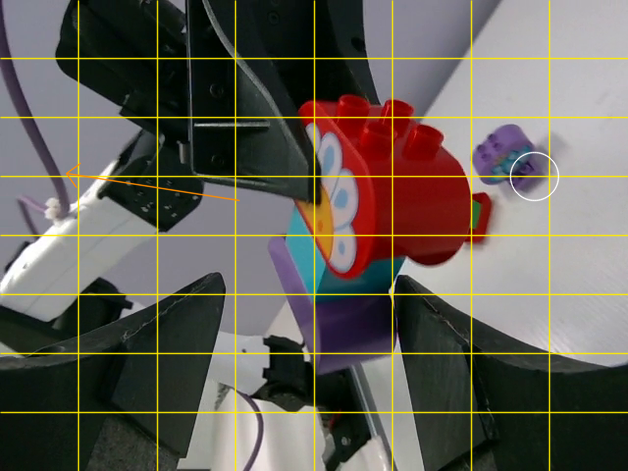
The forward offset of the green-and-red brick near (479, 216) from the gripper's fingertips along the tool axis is 22.3 cm.
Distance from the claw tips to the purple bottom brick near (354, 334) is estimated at 3.2 cm.
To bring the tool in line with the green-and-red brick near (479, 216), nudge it right.
